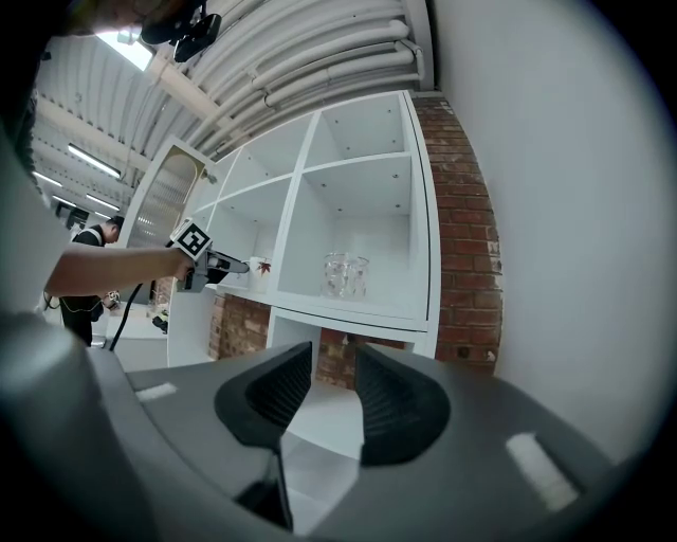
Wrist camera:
Prompt: Which sits closer to the camera, the cup near (258,273) or the spot at (438,149), in this frame?
Response: cup near (258,273)

Prompt: how far behind the spot at (403,331), depth-wise, is the spot at (369,162), in cm? Number only.
Response: 9.5

Prompt: Need the closer of the spot at (345,360) and the spot at (202,216) to the camera.
Response: spot at (345,360)

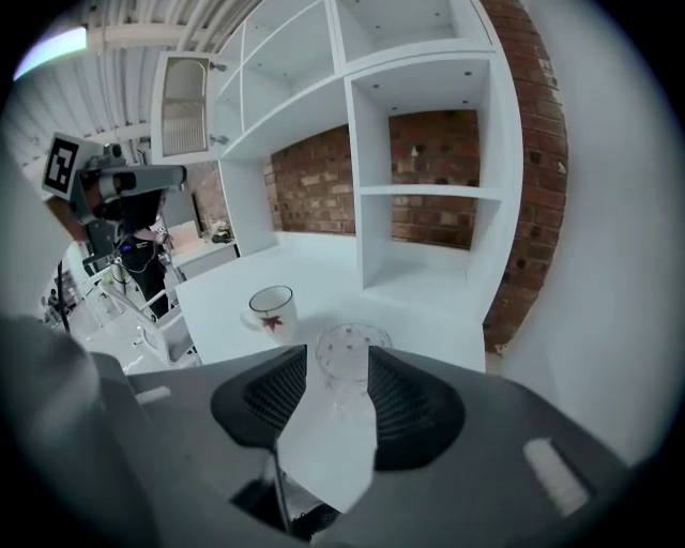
Prompt: Which sits closer to the camera, the spot at (192,285) or the white ceramic mug near (272,310), in this frame?
Response: white ceramic mug near (272,310)

Prompt: how far behind the spot at (228,154), depth-wise, is the spot at (216,209), in cm? Number only.
Response: 97.8

Prompt: Need the closer of the spot at (261,270) and the spot at (195,225) to the camera.
Response: spot at (261,270)

